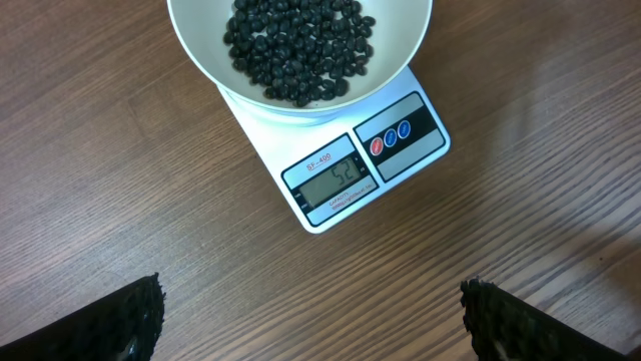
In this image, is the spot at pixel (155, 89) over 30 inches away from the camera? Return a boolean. false
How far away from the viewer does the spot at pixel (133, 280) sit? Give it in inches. 11 inches, roughly.
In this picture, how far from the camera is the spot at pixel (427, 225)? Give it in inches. I'd estimate 12 inches.
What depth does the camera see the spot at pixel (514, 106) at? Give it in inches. About 12 inches from the camera.
